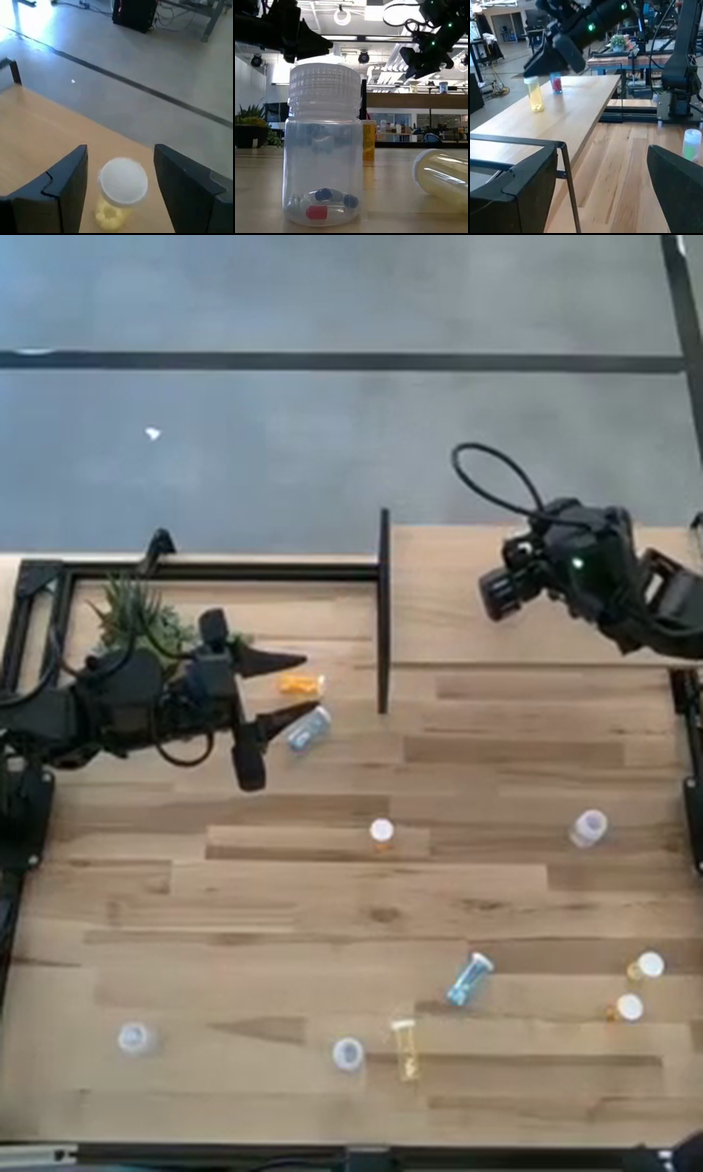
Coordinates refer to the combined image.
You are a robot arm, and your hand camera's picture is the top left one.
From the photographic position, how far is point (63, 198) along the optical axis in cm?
6.0

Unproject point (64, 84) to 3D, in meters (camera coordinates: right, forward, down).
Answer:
(-0.451, 1.775, -0.276)

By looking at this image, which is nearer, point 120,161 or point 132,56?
point 120,161

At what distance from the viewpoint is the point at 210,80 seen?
2.15m

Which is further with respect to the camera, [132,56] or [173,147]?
[132,56]

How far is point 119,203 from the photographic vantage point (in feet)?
0.34

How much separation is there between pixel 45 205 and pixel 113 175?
68 millimetres

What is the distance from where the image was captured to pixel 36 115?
0.21 metres

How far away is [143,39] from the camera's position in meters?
2.51

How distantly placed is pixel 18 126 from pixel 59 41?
226.1cm

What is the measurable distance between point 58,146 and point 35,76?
5.807 ft

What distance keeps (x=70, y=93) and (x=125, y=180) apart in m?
1.67

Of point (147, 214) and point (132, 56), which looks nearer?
point (147, 214)

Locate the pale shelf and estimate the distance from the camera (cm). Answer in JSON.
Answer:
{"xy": [9, 149], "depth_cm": 17.9}

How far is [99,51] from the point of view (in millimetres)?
2214

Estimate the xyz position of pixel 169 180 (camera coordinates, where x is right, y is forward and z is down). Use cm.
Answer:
(2.2, 8.8, 2.7)

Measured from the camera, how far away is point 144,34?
260.5cm

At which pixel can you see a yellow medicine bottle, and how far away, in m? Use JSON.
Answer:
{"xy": [120, 188], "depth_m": 0.108}

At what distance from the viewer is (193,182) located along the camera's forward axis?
70mm
